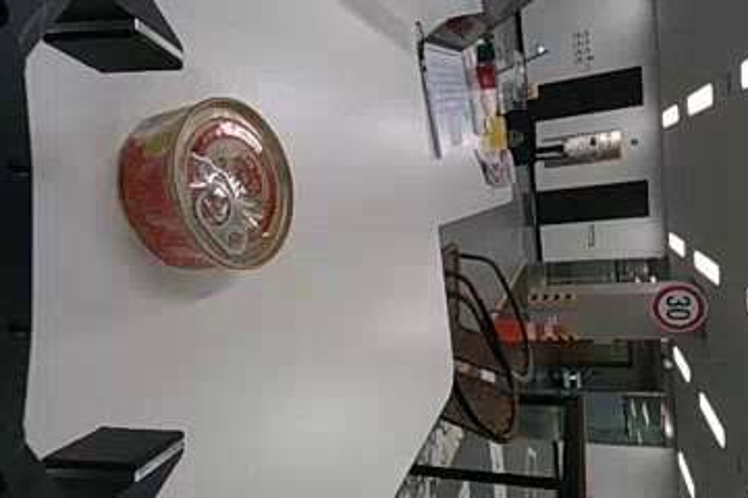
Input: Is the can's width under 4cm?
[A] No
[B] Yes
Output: [A]
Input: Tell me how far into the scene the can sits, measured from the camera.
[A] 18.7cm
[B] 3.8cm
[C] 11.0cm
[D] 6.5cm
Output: [A]
